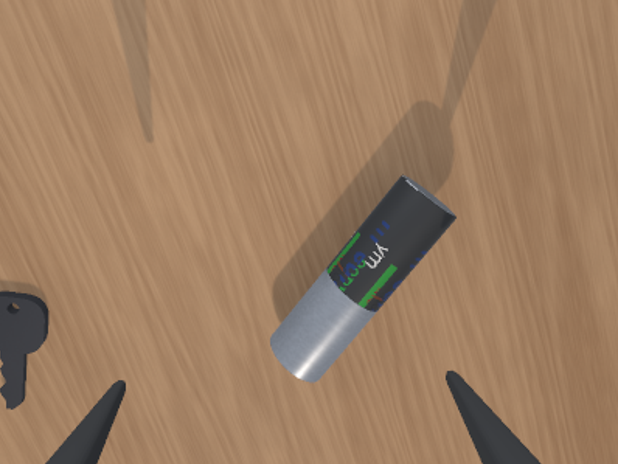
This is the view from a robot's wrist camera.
Q1. Please tell me the depth of the key near [14, 337] as seen from the camera. [millimetres] Use a full sentence.
A1. The depth at the key near [14, 337] is 182 millimeters.

Q2. Need depth of the battery near [361, 280] from the camera. [millimetres] Use a full sentence.
A2. The camera sees the battery near [361, 280] at a depth of 161 millimeters.

Q3. What is the range offset of point [426, 436] behind point [244, 131] in millimetres? Use a full sentence.
A3. The depth offset of point [426, 436] relative to point [244, 131] is 47 millimeters.

